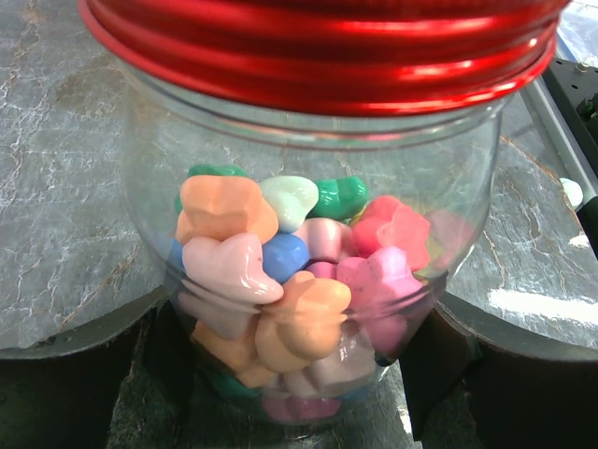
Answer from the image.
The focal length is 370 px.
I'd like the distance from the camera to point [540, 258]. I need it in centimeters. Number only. 19.8
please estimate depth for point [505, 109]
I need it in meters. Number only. 0.285
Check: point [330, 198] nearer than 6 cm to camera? no
